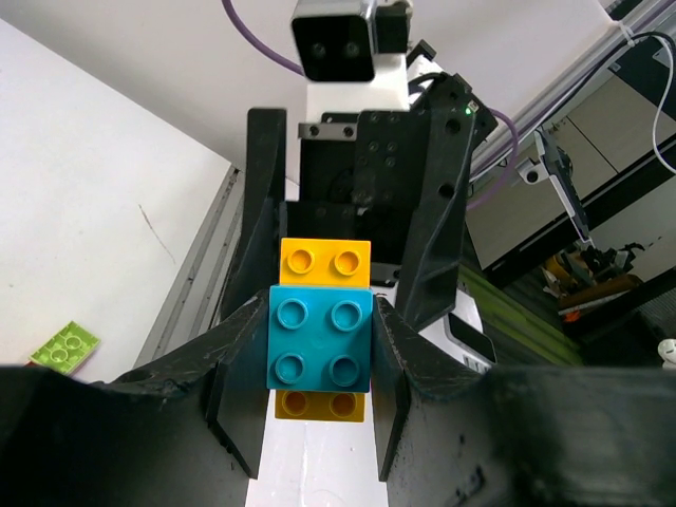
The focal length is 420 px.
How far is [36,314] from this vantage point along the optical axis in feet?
1.311

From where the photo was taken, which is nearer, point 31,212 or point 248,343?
point 248,343

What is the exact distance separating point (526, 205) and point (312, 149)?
3.688 metres

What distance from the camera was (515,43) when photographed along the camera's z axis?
633 mm

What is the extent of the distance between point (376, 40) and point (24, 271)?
41.3cm

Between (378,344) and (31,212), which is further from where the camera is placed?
(31,212)

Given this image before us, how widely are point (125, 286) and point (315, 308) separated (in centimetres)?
42.1

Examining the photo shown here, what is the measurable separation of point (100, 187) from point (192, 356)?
1.779ft

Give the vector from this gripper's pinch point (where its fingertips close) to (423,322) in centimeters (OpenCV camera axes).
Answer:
(4.9, 1.6, 5.8)

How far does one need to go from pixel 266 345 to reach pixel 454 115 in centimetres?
14.6

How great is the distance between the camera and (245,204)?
0.214 metres

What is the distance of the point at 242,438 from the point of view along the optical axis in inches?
3.74

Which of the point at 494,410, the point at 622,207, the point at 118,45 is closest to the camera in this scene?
the point at 494,410

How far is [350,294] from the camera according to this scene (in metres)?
0.130

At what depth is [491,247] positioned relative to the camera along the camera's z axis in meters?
3.663

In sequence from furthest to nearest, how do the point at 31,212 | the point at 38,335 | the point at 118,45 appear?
the point at 118,45, the point at 31,212, the point at 38,335

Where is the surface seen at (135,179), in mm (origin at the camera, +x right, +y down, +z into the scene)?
(-287, -111, 586)

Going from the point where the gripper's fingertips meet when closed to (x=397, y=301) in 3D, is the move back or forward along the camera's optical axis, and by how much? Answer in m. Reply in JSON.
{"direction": "forward", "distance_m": 0.026}

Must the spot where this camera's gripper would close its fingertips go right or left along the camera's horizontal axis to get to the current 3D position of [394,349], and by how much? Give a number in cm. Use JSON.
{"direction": "right", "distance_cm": 1.9}

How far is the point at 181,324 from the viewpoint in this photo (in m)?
0.498

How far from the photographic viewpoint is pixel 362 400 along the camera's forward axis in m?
0.144

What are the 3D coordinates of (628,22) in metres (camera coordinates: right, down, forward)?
(0.420, -0.338, 0.592)

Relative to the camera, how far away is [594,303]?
13.033ft

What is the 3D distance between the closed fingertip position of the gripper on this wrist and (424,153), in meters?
0.112

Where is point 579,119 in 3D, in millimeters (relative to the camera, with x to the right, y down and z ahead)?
(1998, -1138, 3400)

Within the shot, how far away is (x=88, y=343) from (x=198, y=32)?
510 mm

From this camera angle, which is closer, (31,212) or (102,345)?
(102,345)
